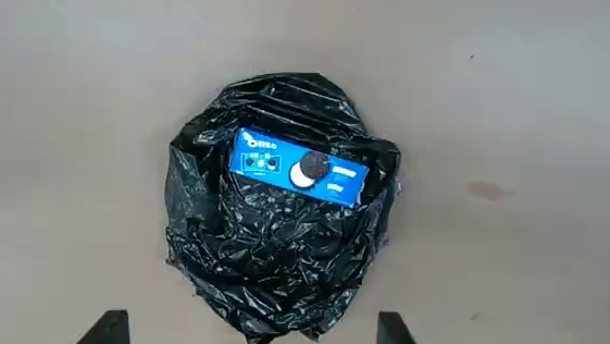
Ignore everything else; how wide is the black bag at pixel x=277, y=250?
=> approximately 33.1cm
